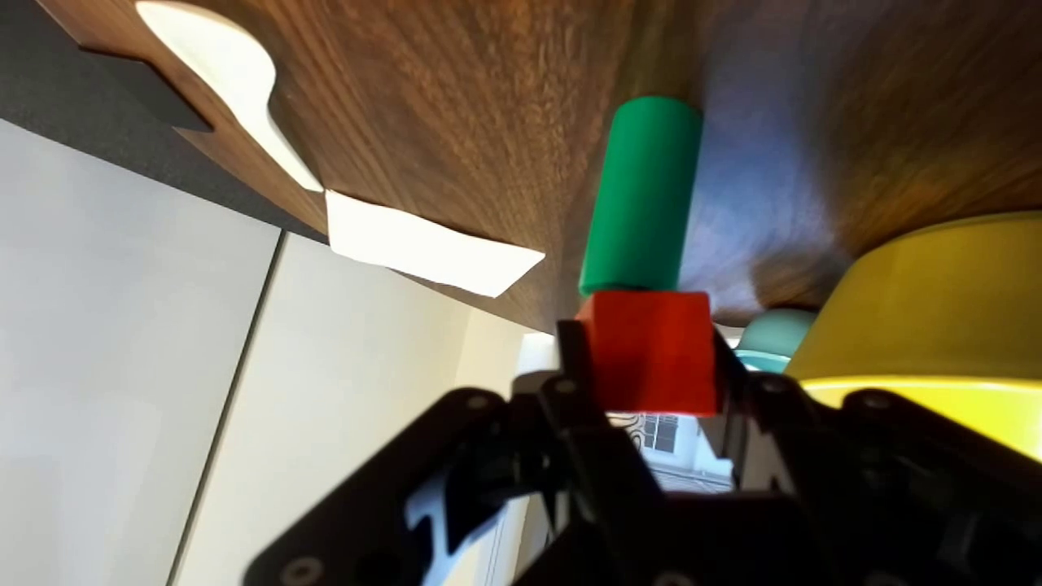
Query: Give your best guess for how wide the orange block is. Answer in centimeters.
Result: Around 3.0 centimeters
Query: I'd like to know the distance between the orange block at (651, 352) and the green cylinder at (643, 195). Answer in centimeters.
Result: Around 5.3 centimeters
